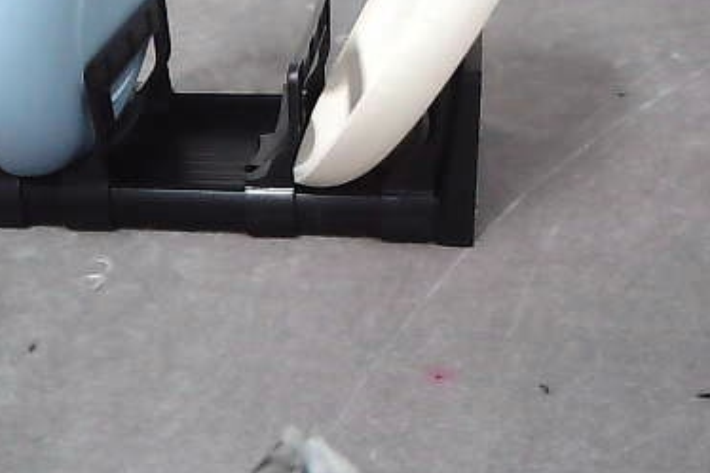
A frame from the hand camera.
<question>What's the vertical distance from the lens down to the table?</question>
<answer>217 millimetres</answer>
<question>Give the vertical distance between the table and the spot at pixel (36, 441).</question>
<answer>0 millimetres</answer>
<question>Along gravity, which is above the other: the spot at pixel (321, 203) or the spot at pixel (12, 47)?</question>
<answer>The spot at pixel (12, 47)</answer>
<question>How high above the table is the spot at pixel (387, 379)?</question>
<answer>0 millimetres</answer>
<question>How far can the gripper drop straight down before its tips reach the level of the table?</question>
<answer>115 millimetres</answer>
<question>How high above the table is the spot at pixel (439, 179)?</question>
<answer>16 millimetres</answer>
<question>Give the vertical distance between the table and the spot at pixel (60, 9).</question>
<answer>109 millimetres</answer>
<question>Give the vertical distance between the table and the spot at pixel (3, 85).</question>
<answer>88 millimetres</answer>
